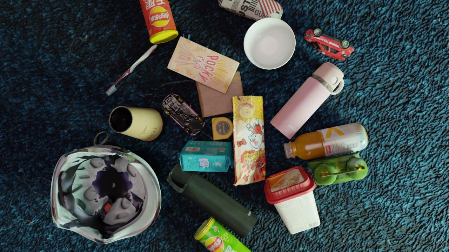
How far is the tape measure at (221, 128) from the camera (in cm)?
81.2
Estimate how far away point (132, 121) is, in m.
0.735
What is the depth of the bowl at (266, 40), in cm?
77.0
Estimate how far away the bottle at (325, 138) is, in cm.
77.2
